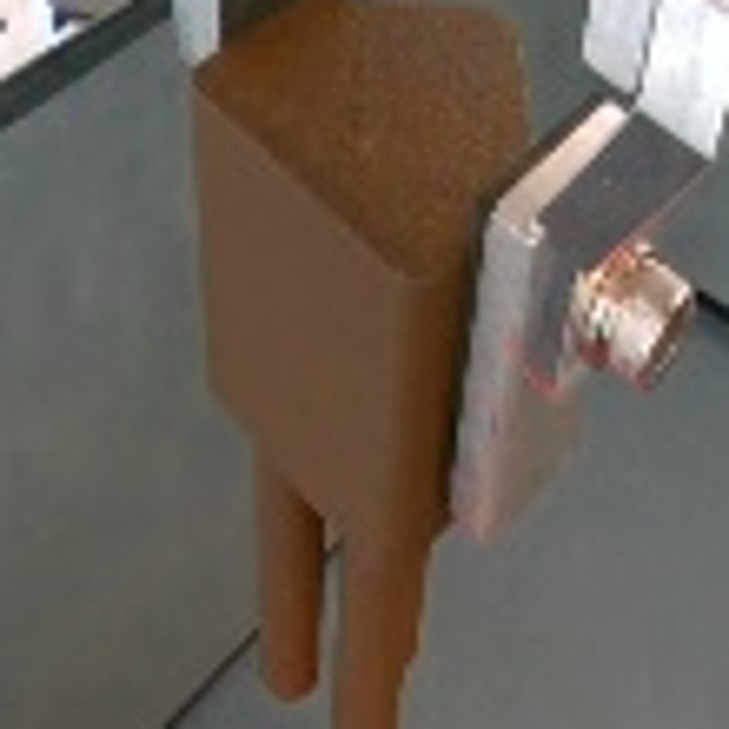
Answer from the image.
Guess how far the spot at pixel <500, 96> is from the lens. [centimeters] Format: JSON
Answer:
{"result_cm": 13.4}
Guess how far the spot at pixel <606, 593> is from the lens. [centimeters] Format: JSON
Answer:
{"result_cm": 52.6}
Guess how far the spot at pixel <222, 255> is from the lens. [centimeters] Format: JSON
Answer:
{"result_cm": 13.8}
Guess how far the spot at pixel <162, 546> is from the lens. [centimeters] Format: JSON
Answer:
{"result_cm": 47.4}
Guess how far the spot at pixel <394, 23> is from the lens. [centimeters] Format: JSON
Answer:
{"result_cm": 14.1}
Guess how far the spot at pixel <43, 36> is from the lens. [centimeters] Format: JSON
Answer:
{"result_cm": 66.4}
